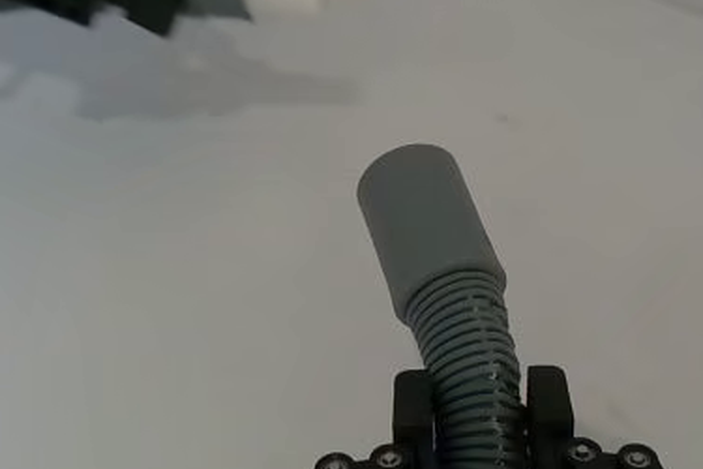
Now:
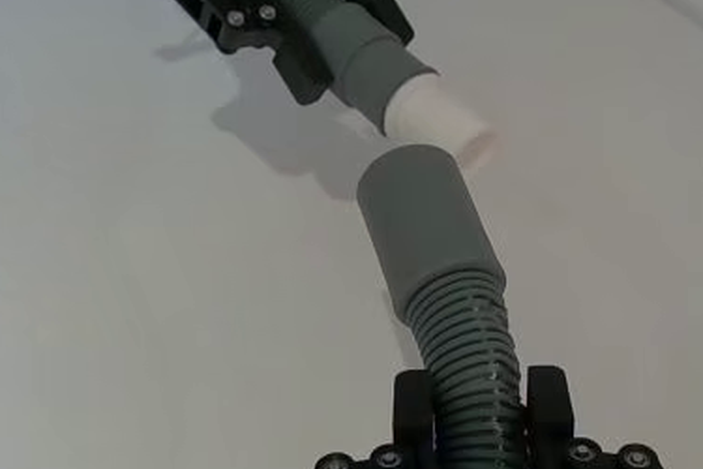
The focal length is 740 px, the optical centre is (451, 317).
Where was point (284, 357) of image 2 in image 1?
out of view
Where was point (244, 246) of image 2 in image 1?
out of view
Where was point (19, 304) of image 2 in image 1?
out of view
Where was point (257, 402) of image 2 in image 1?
out of view
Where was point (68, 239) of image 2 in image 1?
out of view
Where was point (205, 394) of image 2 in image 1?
out of view
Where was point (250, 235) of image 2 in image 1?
out of view
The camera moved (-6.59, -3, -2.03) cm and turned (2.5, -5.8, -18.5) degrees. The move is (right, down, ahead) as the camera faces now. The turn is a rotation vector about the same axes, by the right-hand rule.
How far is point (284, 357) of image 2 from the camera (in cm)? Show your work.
Same point in image 1: out of view, so can't triangulate
Depth ≈ 28.4 cm
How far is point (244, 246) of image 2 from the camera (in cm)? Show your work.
Same point in image 1: out of view, so can't triangulate
Depth ≈ 31.8 cm
